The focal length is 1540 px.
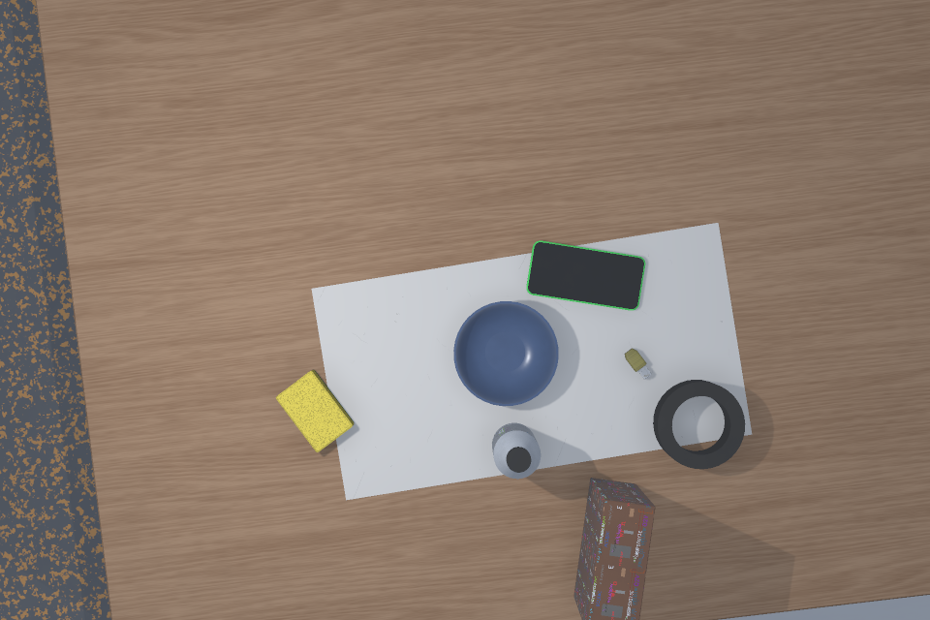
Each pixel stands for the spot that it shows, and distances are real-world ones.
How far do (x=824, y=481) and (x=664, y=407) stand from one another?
0.247 metres

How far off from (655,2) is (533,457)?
2.053 feet

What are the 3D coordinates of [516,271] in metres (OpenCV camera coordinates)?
(0.068, -0.051, 2.030)

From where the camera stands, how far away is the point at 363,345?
6.664ft

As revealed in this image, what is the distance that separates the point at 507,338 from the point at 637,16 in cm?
45.8

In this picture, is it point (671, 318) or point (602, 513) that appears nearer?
point (602, 513)

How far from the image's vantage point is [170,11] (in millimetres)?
2025

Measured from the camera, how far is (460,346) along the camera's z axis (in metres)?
2.000

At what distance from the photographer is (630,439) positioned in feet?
6.670

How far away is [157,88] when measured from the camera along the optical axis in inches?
79.79

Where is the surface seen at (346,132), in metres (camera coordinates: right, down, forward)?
(-0.157, -0.235, 2.028)

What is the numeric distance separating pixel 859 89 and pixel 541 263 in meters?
0.480

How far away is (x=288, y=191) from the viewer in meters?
2.029

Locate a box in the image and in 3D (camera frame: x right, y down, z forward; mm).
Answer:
(613,551), at (176, 287, 1824)

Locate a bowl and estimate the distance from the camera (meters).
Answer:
(506, 354), 2.027 meters

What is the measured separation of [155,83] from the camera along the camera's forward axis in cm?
202.7

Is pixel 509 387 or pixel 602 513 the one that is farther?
pixel 509 387

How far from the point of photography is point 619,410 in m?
2.033
